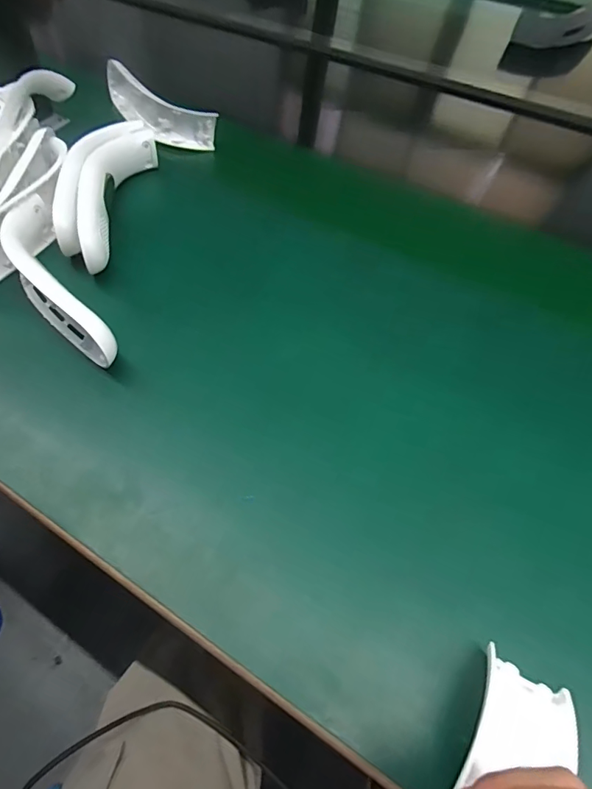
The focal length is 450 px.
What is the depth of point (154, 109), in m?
0.56
